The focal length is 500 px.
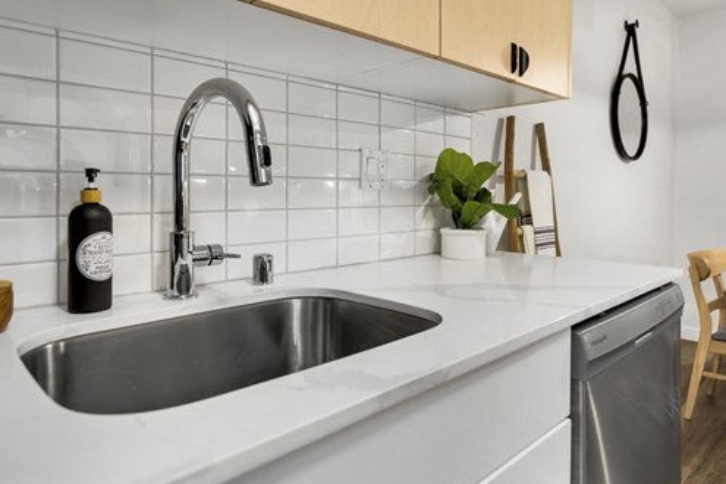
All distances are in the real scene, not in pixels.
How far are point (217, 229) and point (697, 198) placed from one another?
3852 millimetres

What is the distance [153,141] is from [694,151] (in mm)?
3992

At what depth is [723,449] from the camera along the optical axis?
2153 millimetres

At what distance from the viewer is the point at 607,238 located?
9.23ft

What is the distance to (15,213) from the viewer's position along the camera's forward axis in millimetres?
886

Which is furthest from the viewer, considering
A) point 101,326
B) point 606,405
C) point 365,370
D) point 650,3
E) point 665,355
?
point 650,3

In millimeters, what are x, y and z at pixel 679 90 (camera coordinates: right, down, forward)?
(2439, -1168, 3713)

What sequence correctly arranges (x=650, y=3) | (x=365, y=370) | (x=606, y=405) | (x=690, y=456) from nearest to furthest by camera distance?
1. (x=365, y=370)
2. (x=606, y=405)
3. (x=690, y=456)
4. (x=650, y=3)

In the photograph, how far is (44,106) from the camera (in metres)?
0.90

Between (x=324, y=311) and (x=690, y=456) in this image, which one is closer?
(x=324, y=311)

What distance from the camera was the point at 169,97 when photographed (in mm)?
1060

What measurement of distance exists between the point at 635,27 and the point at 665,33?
2.88 feet

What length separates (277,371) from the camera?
1085mm

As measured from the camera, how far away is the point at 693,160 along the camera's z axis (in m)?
3.70

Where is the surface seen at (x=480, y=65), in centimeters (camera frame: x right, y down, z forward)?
(29, -43, 120)

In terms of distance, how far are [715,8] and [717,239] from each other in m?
1.70

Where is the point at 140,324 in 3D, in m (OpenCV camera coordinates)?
(-0.39, 0.15, 0.90)

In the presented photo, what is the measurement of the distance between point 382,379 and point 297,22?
621 mm

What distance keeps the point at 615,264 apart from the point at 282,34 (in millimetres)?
1159

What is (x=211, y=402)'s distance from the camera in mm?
542

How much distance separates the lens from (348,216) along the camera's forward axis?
4.74 ft

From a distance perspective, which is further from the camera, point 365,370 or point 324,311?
point 324,311

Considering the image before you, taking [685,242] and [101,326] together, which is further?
[685,242]
